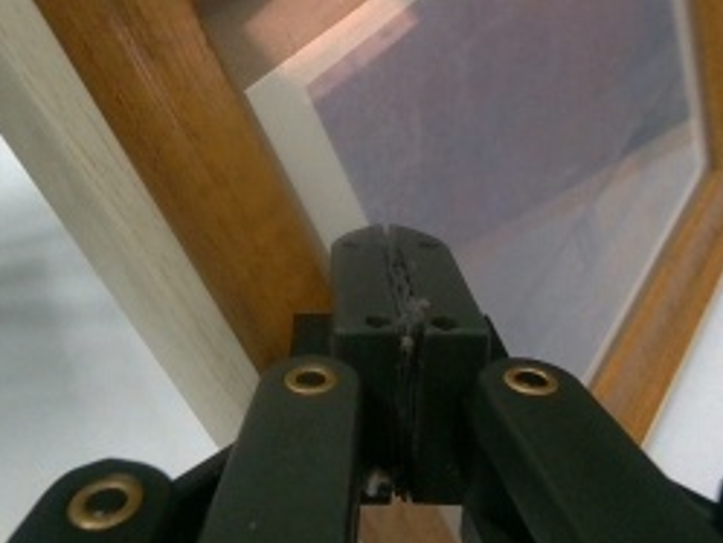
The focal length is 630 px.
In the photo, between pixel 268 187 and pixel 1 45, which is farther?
pixel 268 187

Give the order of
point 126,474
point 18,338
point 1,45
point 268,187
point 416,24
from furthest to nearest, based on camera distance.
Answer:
point 18,338 → point 416,24 → point 268,187 → point 1,45 → point 126,474

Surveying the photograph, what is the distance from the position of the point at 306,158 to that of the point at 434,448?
0.06 m

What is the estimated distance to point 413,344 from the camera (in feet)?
0.26

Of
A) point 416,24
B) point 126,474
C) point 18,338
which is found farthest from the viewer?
point 18,338

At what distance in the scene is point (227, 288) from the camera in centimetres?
9.5

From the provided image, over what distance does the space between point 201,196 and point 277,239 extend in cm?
1.6

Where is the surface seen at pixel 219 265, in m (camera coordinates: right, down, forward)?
(-0.021, -0.001, 0.093)

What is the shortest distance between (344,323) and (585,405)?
0.096 ft

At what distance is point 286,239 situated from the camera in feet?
0.35

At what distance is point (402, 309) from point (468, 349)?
11 mm

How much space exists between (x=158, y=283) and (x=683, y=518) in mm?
66

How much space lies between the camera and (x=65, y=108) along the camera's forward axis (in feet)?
0.25

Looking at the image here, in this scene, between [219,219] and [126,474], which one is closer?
[126,474]

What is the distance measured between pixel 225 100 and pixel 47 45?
0.089ft

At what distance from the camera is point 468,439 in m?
0.08

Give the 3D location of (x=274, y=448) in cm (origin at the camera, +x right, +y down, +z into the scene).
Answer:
(-0.9, 1.7, 6.1)

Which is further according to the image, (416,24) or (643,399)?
(643,399)

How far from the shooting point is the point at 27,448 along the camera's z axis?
0.22 metres

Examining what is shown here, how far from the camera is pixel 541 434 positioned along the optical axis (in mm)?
64

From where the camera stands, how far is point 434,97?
0.15m

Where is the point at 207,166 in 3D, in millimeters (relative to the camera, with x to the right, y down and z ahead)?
(-23, -16, 92)

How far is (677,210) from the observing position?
256 mm
